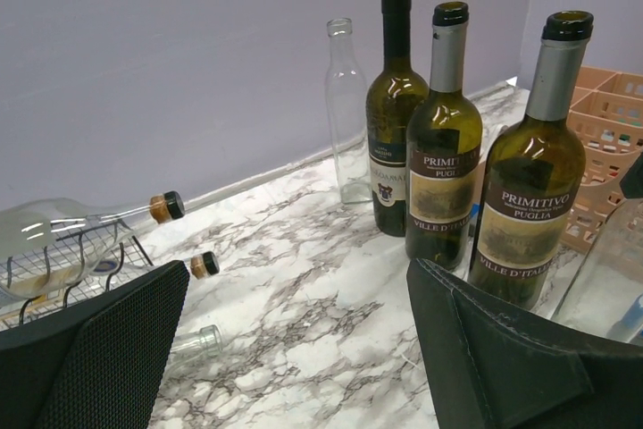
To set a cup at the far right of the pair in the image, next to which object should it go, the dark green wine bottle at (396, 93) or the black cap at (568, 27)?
the black cap
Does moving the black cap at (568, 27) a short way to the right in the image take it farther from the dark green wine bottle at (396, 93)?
yes
